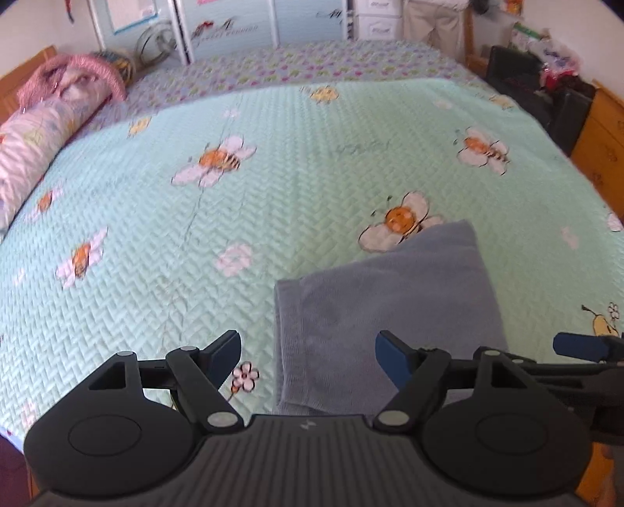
Depth of the spot at (266,241) from the viewer? In mm, please. -> 408 mm
Need the farther of the spot at (172,237) and the spot at (261,145) from the camera. -> the spot at (261,145)
If I'm looking through this camera, how far away is the spot at (76,197)? In mm, please. -> 551 mm
What's the range from the camera to the spot at (297,294)? In mm, please. -> 289 mm
How far is the spot at (237,445) from me, looking through this camera? In mm, please. -> 54 mm
How far is the spot at (261,145) to the spot at (76,197)? In mm, please. -> 500 mm
Now find how far the spot at (466,134) is from the spot at (172,237). In mm, please. -> 655 mm
The spot at (266,241) to the spot at (237,445), how far? In mm, please. -> 364 mm
